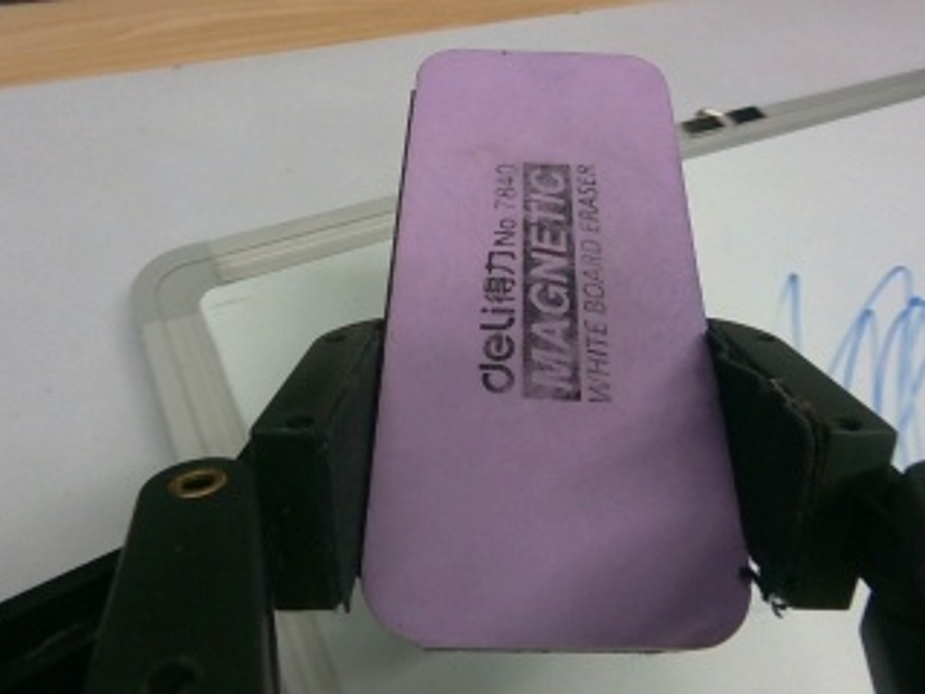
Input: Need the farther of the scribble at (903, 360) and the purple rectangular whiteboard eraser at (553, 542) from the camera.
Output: the scribble
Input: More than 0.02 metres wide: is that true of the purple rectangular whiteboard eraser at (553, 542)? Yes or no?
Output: yes
